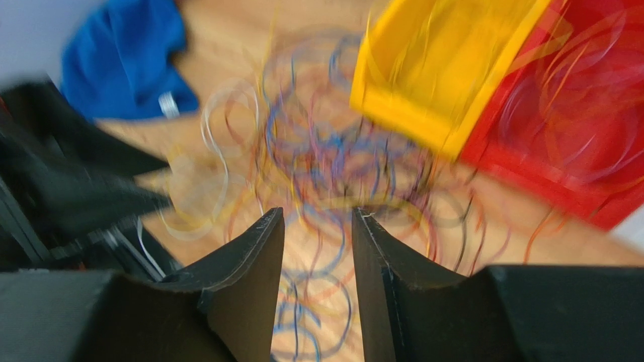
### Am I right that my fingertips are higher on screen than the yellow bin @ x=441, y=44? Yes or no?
no

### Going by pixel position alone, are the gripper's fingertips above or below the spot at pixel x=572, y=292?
above

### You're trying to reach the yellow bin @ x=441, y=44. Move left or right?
right

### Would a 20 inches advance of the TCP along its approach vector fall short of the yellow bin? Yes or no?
no

